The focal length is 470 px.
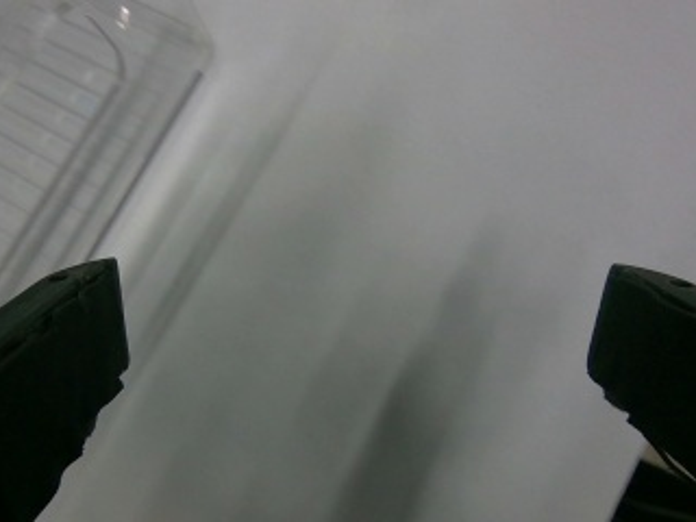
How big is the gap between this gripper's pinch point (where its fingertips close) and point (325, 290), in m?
0.05

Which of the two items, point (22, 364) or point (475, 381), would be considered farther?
point (475, 381)

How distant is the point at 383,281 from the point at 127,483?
0.365 feet

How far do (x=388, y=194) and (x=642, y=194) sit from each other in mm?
83

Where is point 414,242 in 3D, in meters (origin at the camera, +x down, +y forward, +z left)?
(-0.006, 0.164, -0.022)

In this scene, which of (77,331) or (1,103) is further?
(1,103)

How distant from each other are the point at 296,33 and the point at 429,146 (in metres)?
0.07

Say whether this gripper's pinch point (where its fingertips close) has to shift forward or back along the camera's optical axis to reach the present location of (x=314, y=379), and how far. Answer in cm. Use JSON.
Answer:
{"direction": "forward", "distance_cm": 4.4}

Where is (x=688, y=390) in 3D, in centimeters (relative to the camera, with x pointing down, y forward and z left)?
(1.9, 7.4, -5.0)

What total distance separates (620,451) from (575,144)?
0.328 feet

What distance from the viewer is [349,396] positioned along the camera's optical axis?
15.7cm

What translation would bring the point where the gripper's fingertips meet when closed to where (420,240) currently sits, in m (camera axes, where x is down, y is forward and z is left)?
(-0.015, 0.050, -0.023)

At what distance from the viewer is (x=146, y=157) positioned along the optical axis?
0.563 feet

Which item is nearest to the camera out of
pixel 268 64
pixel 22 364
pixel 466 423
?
pixel 22 364

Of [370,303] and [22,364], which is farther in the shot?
[370,303]

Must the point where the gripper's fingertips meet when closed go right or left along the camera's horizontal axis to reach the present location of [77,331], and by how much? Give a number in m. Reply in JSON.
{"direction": "left", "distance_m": 0.044}

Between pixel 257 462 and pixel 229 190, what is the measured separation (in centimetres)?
9.4

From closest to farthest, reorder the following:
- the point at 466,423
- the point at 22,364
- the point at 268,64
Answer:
the point at 22,364 → the point at 466,423 → the point at 268,64

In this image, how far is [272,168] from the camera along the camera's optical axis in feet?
0.56

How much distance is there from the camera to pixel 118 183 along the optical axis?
17.0 cm

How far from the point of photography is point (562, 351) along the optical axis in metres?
0.16

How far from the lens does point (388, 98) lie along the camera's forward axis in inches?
6.76

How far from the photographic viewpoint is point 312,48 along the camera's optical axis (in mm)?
176

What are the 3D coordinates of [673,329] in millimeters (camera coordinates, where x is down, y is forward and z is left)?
(10, 75, -49)

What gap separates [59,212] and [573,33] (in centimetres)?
19.8

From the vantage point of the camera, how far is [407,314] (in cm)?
16.0

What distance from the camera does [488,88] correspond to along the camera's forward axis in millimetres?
171
